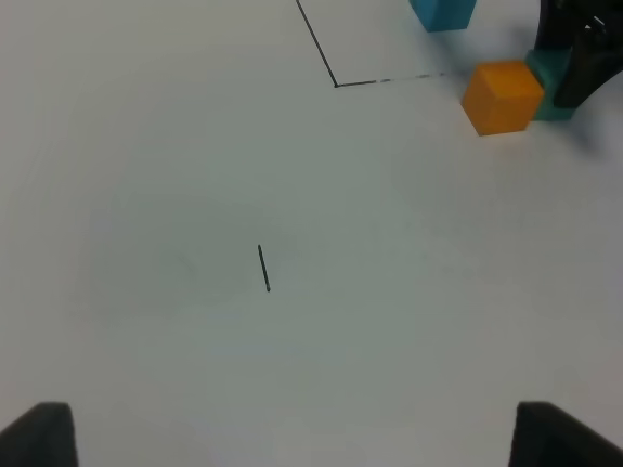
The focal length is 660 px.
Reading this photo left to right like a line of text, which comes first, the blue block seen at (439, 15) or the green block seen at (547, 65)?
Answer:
the blue block
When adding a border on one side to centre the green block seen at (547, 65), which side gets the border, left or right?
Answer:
right
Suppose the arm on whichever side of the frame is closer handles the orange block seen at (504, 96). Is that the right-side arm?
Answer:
yes
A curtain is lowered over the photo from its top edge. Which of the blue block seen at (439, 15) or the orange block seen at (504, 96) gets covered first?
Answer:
the blue block
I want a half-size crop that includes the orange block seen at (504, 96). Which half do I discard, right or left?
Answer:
left
